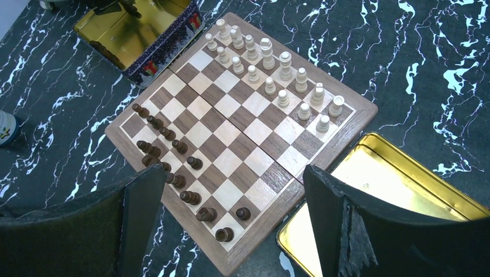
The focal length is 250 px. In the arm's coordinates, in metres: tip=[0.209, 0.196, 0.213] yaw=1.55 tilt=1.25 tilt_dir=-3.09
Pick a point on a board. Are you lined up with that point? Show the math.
Board: at (254, 144)
Spot straight below the gripper: (268, 204)
Gap right in the image ≈ -0.015 m
Gap up in the image ≈ 0.078 m
Image right, in the arm's axes = (cos(yaw), sin(yaw)) = (cos(1.55), sin(1.55)) = (0.021, 1.000)
Image up, in the arm's axes = (-sin(yaw), cos(yaw)) = (-1.000, 0.021)
Move = gap right * image right + gap up * image up = -0.015 * (0.021, 1.000) + 0.078 * (-1.000, 0.021) = (-0.078, -0.013) m
Goal = tip + move = (0.209, 0.196) + (-0.078, -0.013) = (0.131, 0.183) m
Length of the move = sqrt((-0.078)^2 + (-0.013)^2) = 0.079 m
Lined up (within 0.02 m)? 0.079 >= 0.02, so no
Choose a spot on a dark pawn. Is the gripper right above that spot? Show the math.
Dark pawn: at (195, 161)
Spot straight below the gripper: (268, 204)
Gap right in the image ≈ -0.088 m
Gap up in the image ≈ 0.053 m
Image right, in the arm's axes = (cos(yaw), sin(yaw)) = (cos(1.55), sin(1.55)) = (0.021, 1.000)
Image up, in the arm's axes = (-sin(yaw), cos(yaw)) = (-1.000, 0.021)
Move = gap right * image right + gap up * image up = -0.088 * (0.021, 1.000) + 0.053 * (-1.000, 0.021) = (-0.055, -0.087) m
Goal = tip + move = (0.209, 0.196) + (-0.055, -0.087) = (0.154, 0.109) m
Length of the move = sqrt((-0.055)^2 + (-0.087)^2) = 0.103 m
Lined up (within 0.02 m)? 0.103 >= 0.02, so no
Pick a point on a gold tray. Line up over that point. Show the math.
Gold tray: at (392, 177)
Spot straight below the gripper: (268, 204)
Gap right in the image ≈ 0.154 m
Gap up in the image ≈ 0.029 m
Image right, in the arm's axes = (cos(yaw), sin(yaw)) = (cos(1.55), sin(1.55)) = (0.021, 1.000)
Image up, in the arm's axes = (-sin(yaw), cos(yaw)) = (-1.000, 0.021)
Move = gap right * image right + gap up * image up = 0.154 * (0.021, 1.000) + 0.029 * (-1.000, 0.021) = (-0.026, 0.155) m
Goal = tip + move = (0.209, 0.196) + (-0.026, 0.155) = (0.183, 0.351) m
Length of the move = sqrt((-0.026)^2 + 0.155^2) = 0.157 m
Lined up before moving (within 0.02 m)? 0.157 >= 0.02, so no
